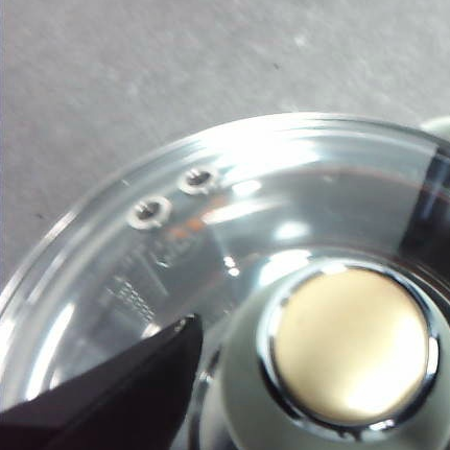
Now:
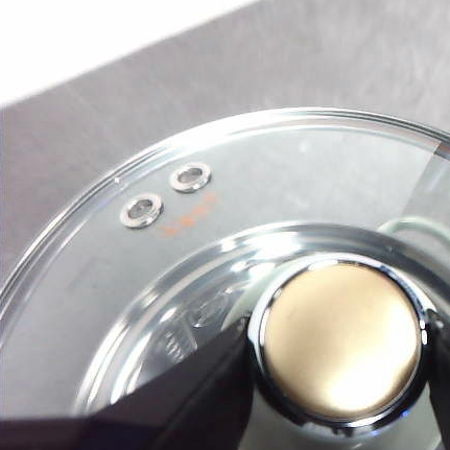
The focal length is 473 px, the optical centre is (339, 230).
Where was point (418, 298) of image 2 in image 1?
moved
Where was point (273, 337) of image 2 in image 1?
moved
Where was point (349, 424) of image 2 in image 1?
moved
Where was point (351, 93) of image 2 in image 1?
out of view
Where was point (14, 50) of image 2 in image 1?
out of view
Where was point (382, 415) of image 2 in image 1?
moved
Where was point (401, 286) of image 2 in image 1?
moved
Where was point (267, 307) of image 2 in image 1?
moved
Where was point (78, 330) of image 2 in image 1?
out of view
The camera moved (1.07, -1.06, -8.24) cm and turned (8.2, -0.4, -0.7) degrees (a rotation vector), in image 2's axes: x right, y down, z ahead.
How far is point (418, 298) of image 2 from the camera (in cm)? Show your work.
Match in image 1: it moved, so can't triangulate
Estimated depth: about 11.4 cm
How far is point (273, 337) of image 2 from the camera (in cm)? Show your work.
Match in image 1: it moved, so can't triangulate
Estimated depth: about 10.4 cm
